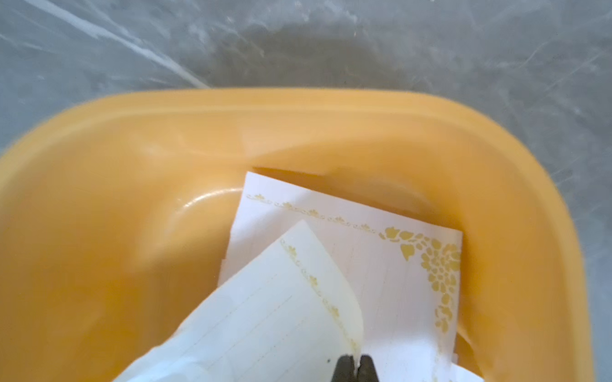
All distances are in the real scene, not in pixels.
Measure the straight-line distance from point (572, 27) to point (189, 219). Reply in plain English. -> My estimate is 0.216 metres.
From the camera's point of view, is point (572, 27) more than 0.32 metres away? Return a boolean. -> False
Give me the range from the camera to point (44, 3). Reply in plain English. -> It's about 0.173 metres away.
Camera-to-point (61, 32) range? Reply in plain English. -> It's 0.171 metres away.
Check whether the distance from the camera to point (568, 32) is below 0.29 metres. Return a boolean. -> True
